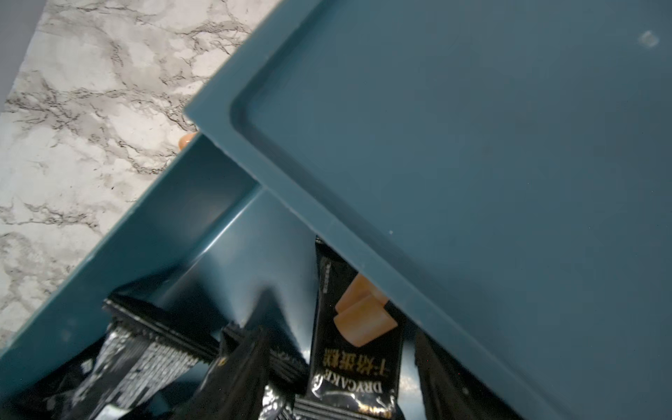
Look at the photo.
I need the distance from the fingertips to the black packet located at (351, 385). Tell me briefly. Answer: About 0.8 inches from the black packet located at (351, 385).
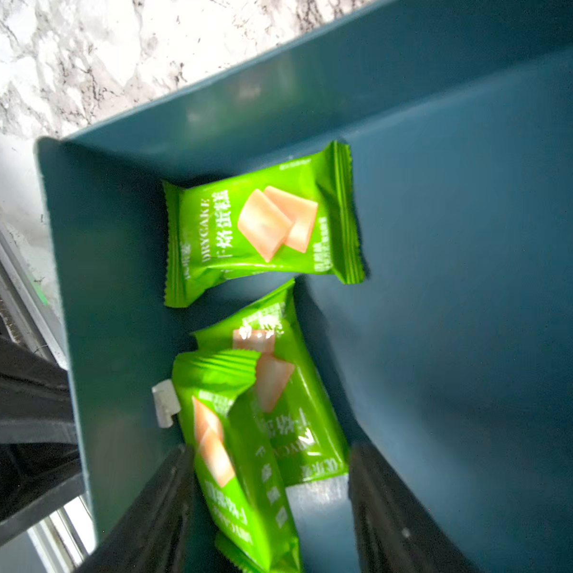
I need the distance from the fingertips to the cookie packet located at (269, 219). Tell me briefly. Answer: About 3.3 inches from the cookie packet located at (269, 219).
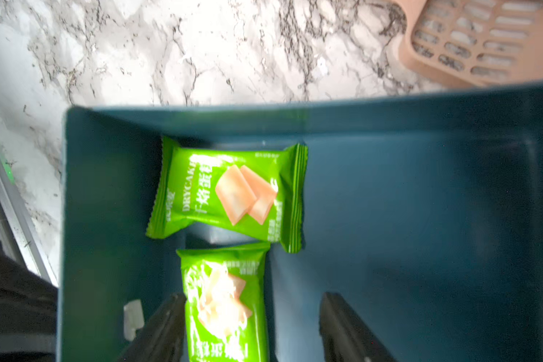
I need the distance from the fingertips to the green packet located at (236, 190). Tell me briefly. Answer: About 2.1 inches from the green packet located at (236, 190).
